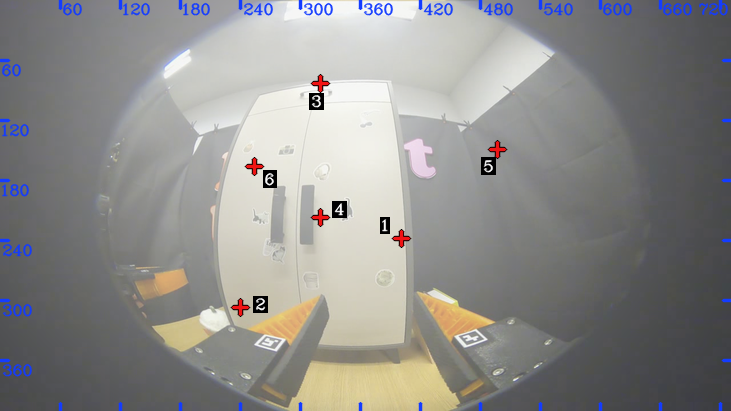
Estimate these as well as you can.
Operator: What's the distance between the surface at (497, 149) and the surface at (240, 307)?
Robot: 133.2 cm
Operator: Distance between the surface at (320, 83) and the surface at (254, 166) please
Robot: 45.9 cm
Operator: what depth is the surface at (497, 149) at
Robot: 74.9 cm
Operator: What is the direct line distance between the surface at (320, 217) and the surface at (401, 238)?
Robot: 19.7 cm
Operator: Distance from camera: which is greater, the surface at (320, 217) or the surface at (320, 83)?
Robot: the surface at (320, 83)
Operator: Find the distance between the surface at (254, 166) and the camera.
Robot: 43.6 cm
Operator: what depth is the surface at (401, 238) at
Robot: 41.2 cm
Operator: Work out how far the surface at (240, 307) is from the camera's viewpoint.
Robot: 35.3 cm
